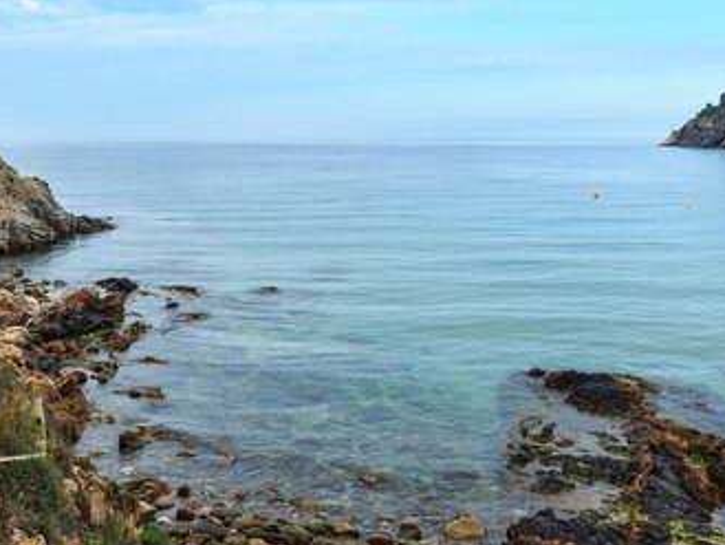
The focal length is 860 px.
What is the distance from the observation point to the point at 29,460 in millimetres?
9012

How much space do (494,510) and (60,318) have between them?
1860 centimetres

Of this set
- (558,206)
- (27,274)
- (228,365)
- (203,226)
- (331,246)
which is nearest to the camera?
(228,365)

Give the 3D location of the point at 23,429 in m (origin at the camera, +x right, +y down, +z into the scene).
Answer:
(-3.91, 1.80, 9.75)

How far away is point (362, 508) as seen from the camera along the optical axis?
51.3ft

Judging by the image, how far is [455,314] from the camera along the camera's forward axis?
33.0m

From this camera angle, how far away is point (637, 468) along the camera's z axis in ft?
57.5

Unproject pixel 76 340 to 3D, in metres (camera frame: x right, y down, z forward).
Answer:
(-9.42, 2.25, 27.83)

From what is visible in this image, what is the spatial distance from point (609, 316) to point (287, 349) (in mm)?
12719

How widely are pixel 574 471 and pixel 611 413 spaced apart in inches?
171

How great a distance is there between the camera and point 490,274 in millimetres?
42000

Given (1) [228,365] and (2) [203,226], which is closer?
(1) [228,365]

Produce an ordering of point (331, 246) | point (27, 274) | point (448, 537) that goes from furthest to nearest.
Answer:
point (331, 246) → point (27, 274) → point (448, 537)

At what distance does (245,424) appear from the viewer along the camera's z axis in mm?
20281

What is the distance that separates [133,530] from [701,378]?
19104mm

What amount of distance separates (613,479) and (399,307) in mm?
17944

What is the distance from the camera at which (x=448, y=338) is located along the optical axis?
29202mm

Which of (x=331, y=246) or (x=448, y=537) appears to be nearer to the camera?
(x=448, y=537)

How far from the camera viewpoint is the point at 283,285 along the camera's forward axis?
1539 inches

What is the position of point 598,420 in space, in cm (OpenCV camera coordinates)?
(572, 358, 2105)

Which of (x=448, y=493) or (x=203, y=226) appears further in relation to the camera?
(x=203, y=226)

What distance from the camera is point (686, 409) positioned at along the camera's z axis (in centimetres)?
2241

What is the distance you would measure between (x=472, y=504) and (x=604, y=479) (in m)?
3.04
